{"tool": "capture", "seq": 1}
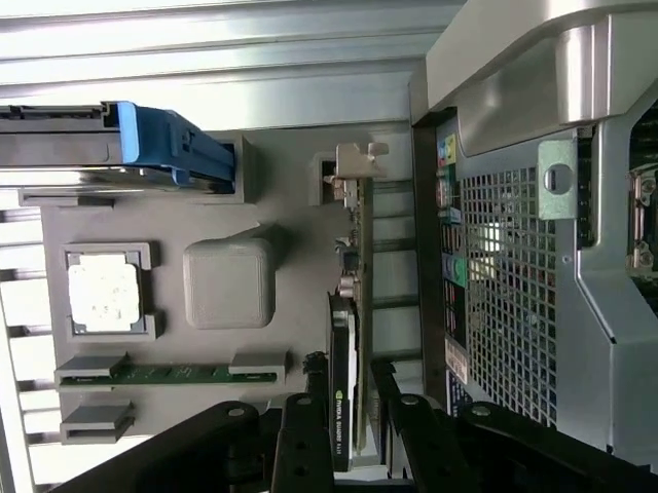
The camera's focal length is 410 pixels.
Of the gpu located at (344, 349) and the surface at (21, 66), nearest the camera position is the gpu located at (344, 349).
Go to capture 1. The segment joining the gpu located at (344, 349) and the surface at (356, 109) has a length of 15.7 cm.
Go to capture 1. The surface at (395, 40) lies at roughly 26.2 cm from the camera.
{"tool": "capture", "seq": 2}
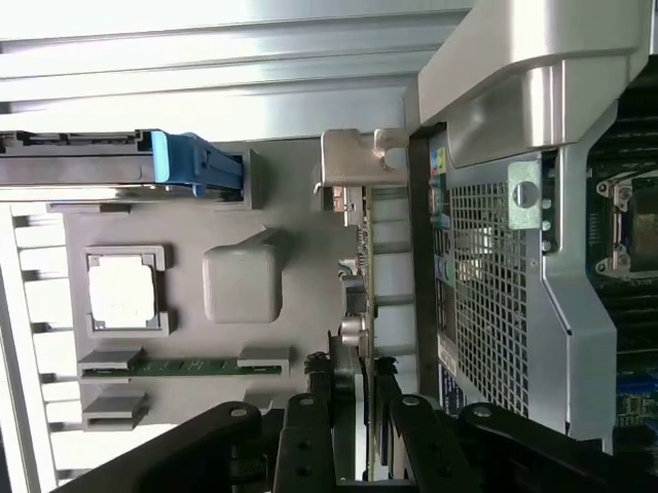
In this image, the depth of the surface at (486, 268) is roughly 19.9 cm.
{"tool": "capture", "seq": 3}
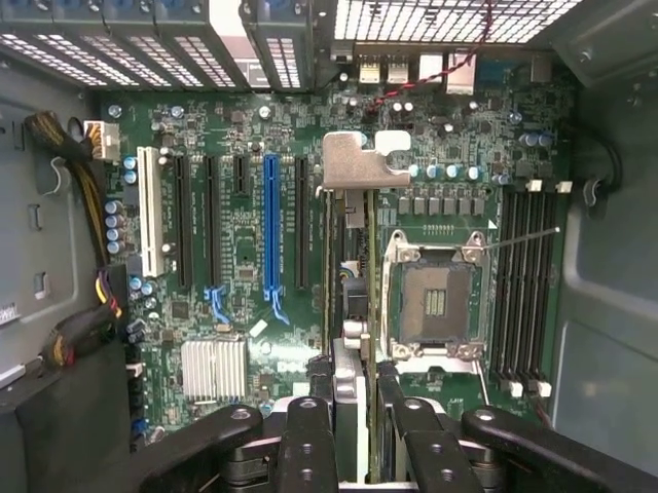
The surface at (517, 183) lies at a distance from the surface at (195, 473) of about 25.2 cm.
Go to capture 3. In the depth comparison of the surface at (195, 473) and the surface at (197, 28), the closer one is the surface at (195, 473).
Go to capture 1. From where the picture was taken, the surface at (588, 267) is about 12.6 cm away.
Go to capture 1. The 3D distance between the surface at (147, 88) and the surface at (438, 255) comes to 22.0 cm.
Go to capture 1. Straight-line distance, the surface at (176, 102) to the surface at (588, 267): 25.1 cm.
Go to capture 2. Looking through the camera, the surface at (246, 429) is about 9.6 cm away.
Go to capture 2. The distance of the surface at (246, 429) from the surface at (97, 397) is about 26.1 cm.
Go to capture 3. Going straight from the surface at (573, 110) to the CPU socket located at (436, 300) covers 16.1 cm.
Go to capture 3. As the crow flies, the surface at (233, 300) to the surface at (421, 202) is 14.8 cm.
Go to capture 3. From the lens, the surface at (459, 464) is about 7.7 cm away.
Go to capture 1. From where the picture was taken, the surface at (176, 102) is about 26.6 cm away.
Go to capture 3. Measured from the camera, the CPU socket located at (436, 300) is 29.0 cm away.
